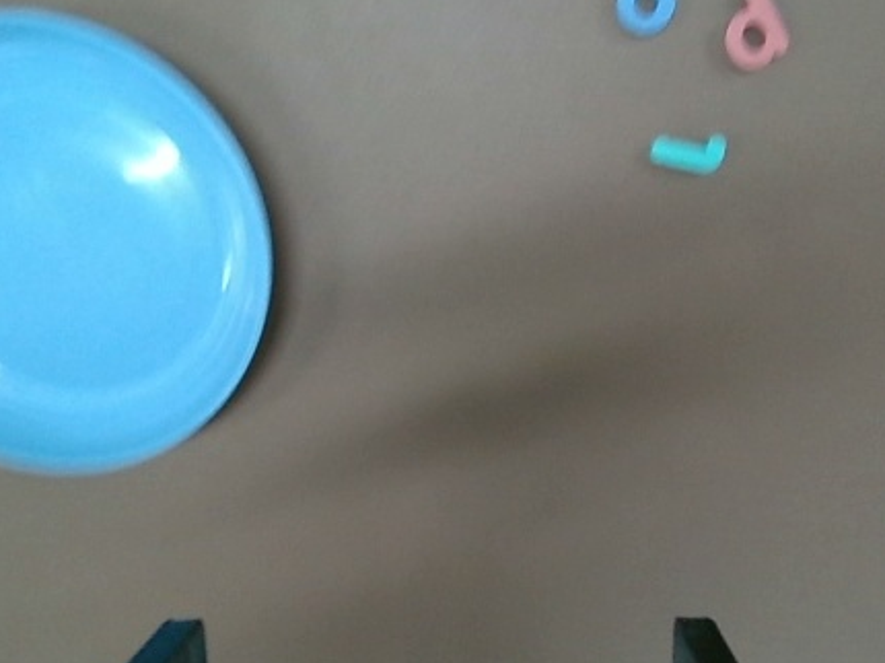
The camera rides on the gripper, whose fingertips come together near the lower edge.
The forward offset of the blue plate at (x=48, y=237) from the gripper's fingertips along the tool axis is 8 inches.
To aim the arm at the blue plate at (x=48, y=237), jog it 8 inches to the left and 3 inches up.
